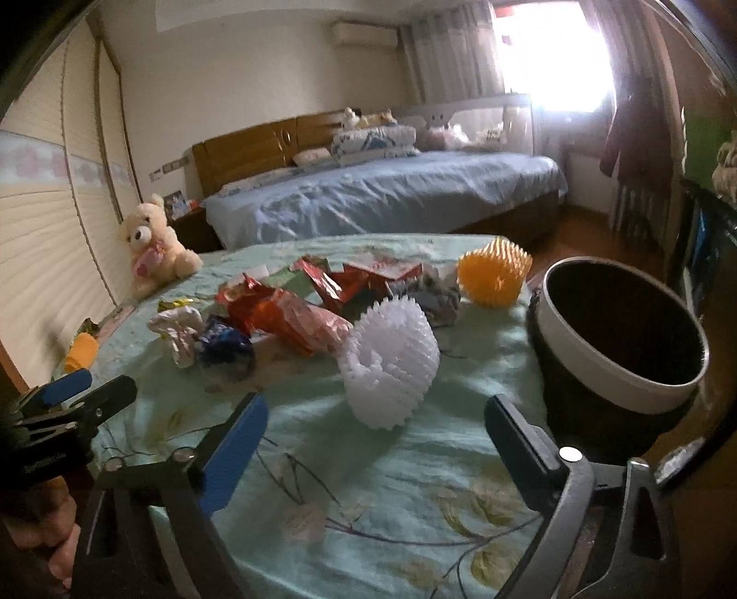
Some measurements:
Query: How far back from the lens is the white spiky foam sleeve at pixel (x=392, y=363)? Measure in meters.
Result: roughly 0.16 m
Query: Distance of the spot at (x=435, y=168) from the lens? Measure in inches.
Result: roughly 34 in
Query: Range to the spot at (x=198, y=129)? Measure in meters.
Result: roughly 1.77 m
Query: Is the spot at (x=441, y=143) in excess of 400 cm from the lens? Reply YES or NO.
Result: NO
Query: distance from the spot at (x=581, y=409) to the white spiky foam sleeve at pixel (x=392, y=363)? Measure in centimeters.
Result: roughly 15 cm
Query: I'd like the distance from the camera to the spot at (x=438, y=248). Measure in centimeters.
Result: roughly 41 cm
